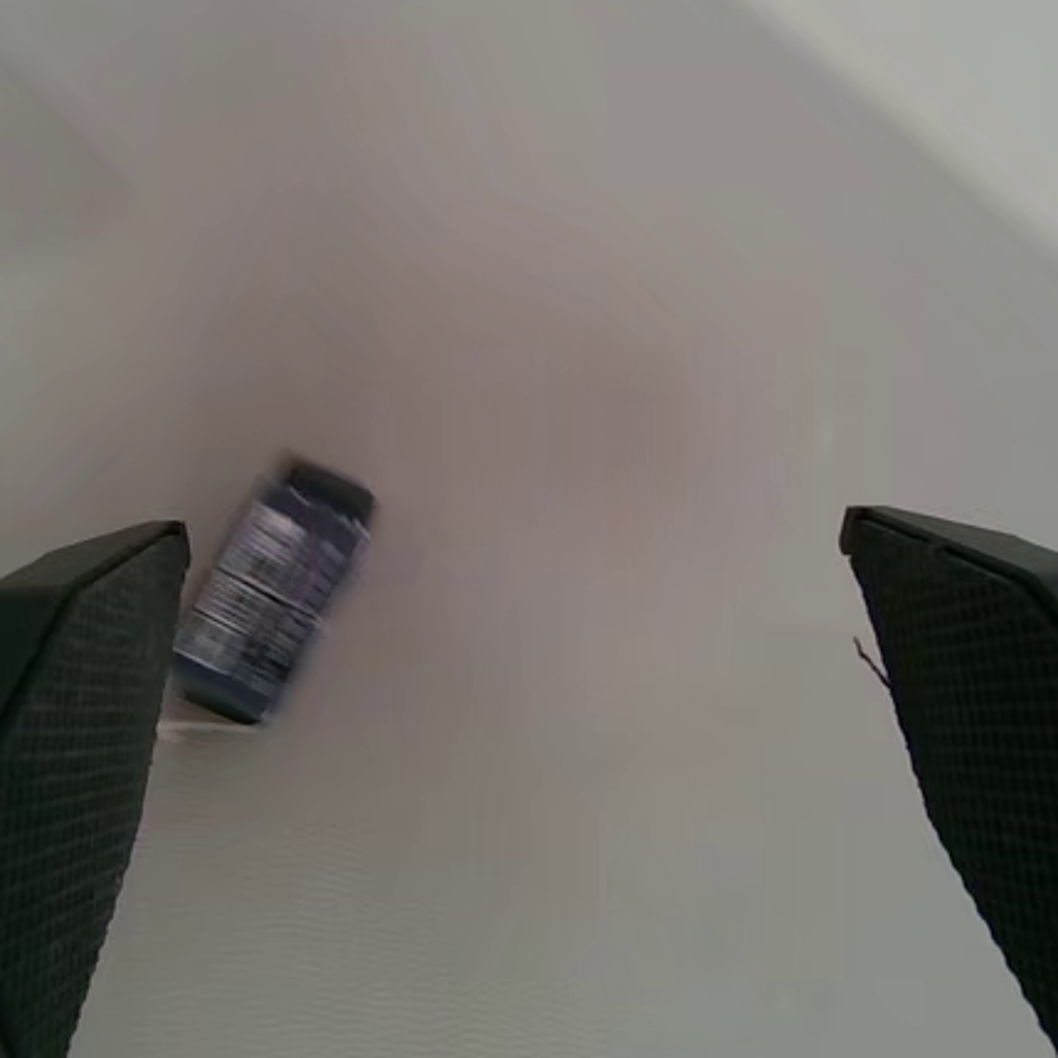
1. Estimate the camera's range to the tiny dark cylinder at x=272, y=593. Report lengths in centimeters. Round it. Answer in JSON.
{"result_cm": 11}
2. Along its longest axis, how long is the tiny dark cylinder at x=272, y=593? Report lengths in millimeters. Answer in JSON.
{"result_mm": 32}
